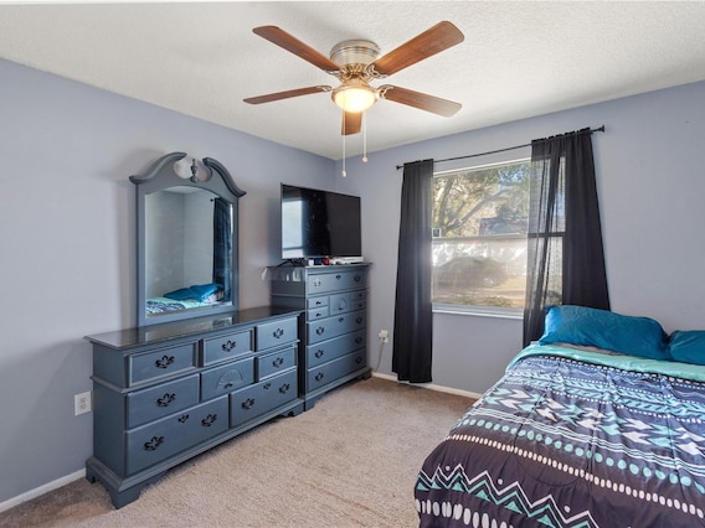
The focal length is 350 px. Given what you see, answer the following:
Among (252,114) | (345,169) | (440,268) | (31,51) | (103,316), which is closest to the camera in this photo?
(31,51)

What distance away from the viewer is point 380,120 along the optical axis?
9.64ft

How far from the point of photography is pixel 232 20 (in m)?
1.66

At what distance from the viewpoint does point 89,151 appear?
2239 millimetres

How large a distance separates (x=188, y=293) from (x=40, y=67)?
64.2 inches

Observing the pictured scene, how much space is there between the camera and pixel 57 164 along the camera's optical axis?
2.12 meters

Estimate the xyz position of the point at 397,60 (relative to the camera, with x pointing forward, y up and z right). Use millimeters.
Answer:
(1588, 941, 211)

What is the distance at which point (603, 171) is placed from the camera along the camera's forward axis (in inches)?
102

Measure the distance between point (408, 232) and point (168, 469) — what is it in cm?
268

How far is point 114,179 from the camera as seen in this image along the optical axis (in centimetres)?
235

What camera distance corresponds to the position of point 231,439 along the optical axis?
2.51m

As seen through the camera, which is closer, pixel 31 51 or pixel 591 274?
pixel 31 51

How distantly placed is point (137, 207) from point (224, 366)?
1.26m

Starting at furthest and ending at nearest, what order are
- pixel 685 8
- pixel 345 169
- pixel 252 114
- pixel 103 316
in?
pixel 345 169, pixel 252 114, pixel 103 316, pixel 685 8

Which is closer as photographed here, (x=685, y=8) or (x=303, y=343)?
(x=685, y=8)

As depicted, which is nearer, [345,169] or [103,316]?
[103,316]

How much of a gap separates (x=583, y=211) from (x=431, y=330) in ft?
5.43

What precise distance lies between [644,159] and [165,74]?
130 inches

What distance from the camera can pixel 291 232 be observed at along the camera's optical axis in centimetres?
324

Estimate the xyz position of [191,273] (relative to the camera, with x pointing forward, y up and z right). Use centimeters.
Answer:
(276, -7, -127)

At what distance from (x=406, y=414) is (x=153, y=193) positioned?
2.63 meters

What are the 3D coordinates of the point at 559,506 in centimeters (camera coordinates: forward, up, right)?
(102, -73, 62)

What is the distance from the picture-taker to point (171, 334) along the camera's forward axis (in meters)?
2.19
